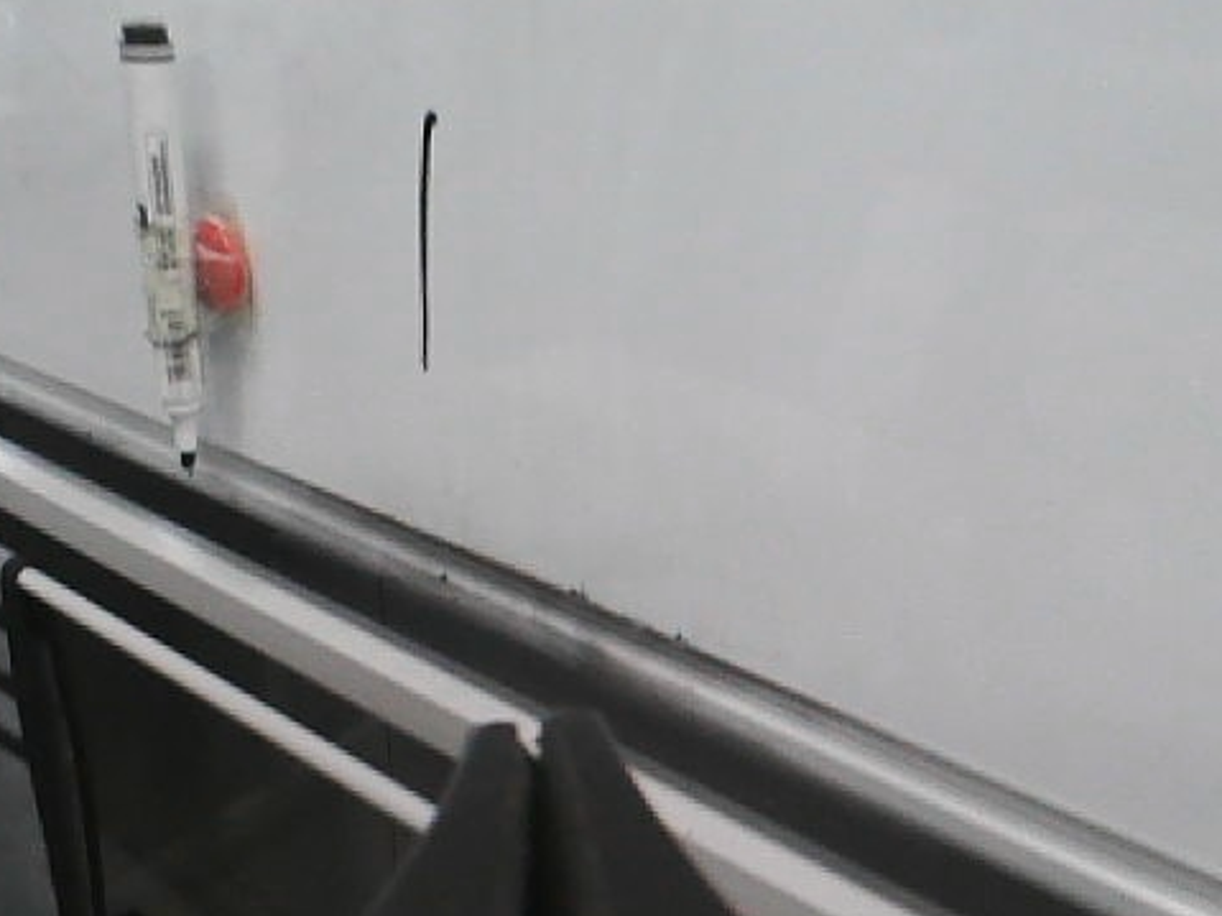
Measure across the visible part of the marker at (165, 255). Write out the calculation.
Real span ≈ 14.5 cm
Edge pixels: (142, 21), (188, 472)
Span in pixels = √((188 - 142)² + (472 - 21)²) = 453 px
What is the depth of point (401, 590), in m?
0.390
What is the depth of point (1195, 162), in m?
0.210
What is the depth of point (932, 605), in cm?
27.0
